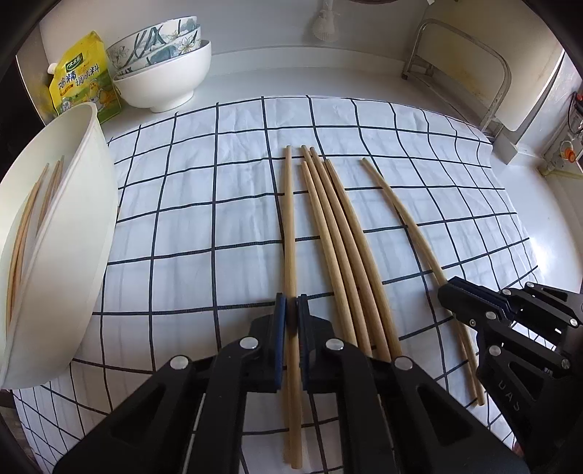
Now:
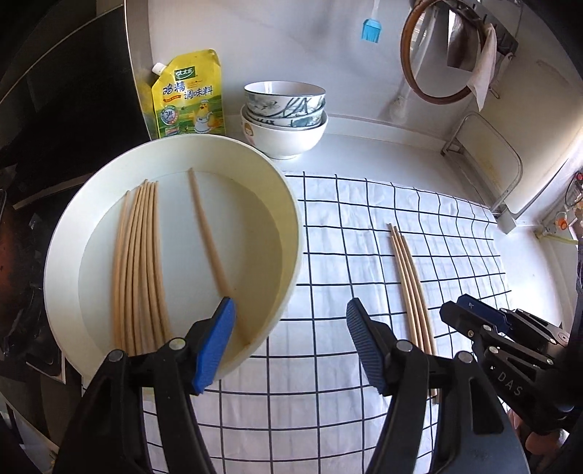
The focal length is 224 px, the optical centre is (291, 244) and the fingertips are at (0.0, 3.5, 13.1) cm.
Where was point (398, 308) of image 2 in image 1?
[314, 286]
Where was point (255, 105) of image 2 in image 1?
[112, 61]
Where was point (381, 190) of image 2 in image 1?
[287, 105]
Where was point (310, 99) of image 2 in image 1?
[161, 27]
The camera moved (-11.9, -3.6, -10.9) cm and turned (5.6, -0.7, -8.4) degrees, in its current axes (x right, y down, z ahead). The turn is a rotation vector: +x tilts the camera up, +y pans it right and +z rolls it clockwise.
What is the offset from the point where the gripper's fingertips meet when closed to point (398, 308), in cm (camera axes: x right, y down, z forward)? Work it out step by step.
Same point in image 1: (314, 286)
Lens distortion: too large to triangulate
Estimated depth ≈ 24.1 cm
Right of the camera ≈ 13.1 cm
Down from the camera ≈ 7.8 cm
From the fingertips = (right, down, depth) − fingertips = (13.1, 7.8, 24.1) − (0.0, 3.5, 13.1) = (13.1, 4.3, 11.0) cm
Between the fingers? no
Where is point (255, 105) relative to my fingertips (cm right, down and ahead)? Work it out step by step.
Same point in image 1: (112, 61)
Lens distortion: too large to triangulate
Estimated depth ≈ 25.2 cm
Right of the camera ≈ -4.7 cm
Down from the camera ≈ -18.4 cm
From the fingertips = (right, down, depth) − fingertips = (-4.7, -18.4, 25.2) − (0.0, 3.5, 13.1) = (-4.7, -21.9, 12.1) cm
Between the fingers? no
